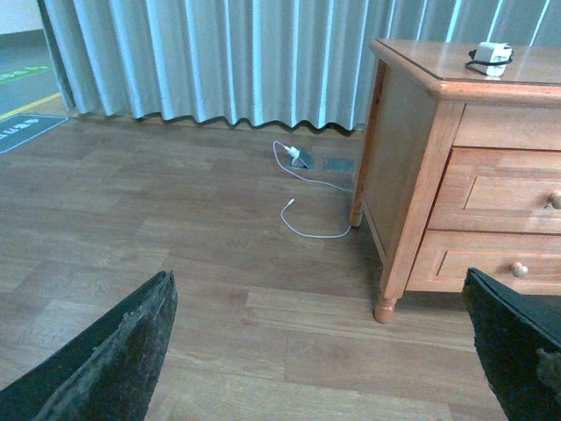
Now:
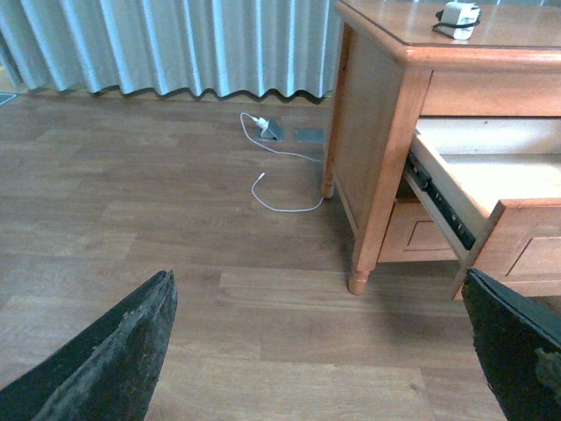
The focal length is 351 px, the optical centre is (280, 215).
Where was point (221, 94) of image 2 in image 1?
[255, 123]
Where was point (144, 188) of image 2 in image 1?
[178, 207]
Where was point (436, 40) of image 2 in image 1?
[469, 76]
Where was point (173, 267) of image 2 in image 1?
[201, 283]
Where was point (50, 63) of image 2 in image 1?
[101, 91]
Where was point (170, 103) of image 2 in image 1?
[207, 130]
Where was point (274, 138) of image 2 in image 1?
[305, 166]
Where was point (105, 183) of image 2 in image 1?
[143, 201]
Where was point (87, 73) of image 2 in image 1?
[133, 100]
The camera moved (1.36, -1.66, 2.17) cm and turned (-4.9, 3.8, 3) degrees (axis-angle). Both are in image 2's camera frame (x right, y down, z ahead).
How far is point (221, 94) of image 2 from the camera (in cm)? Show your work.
In image 1: (255, 123)
Lens distortion: small
Without the rotation = (255, 123) rotated by (4.9, -3.8, -3) degrees = (225, 91)
Shift in x = 225 - 221 = 4 px, too small to triangulate
Depth by eye ≈ 151.6 cm
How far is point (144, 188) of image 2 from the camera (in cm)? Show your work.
In image 1: (178, 207)
Lens distortion: small
Without the rotation = (178, 207) rotated by (4.9, -3.8, -3) degrees = (151, 182)
Shift in x = 151 - 144 = 7 px, too small to triangulate
Depth by eye ≈ 102.3 cm
